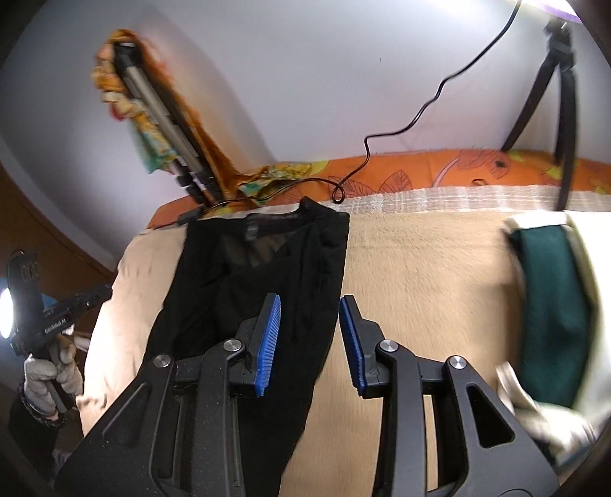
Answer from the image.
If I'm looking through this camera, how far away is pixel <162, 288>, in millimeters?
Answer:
Approx. 293 mm.
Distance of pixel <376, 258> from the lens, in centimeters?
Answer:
Approx. 19.5 cm.
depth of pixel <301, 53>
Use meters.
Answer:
Approx. 0.188 m.
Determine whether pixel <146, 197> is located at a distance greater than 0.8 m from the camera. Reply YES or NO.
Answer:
NO.
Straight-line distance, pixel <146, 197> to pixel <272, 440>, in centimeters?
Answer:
Approx. 60.6 cm.
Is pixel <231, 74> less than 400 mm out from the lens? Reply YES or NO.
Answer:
YES.
